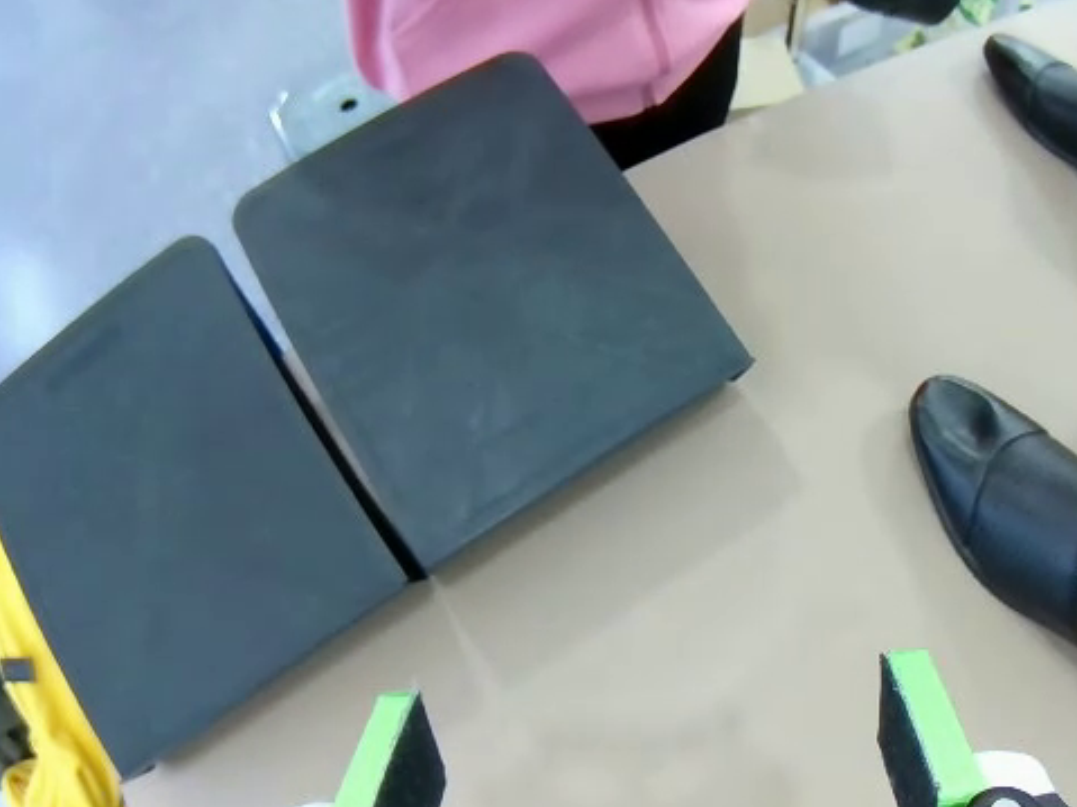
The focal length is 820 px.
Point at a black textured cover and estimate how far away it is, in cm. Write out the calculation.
Pixel: (493, 315)
Edges: (320, 392), (632, 196)
Span in the image = √((632 - 320)² + (392 - 196)²) = 368 px
Actual span ≈ 21.1 cm
Depth = focal length × actual span / span in the image = 820 × 21.1 / 368 = 47.0 cm
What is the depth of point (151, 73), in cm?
200.7
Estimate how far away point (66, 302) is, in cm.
170.1
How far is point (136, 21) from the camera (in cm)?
213.9
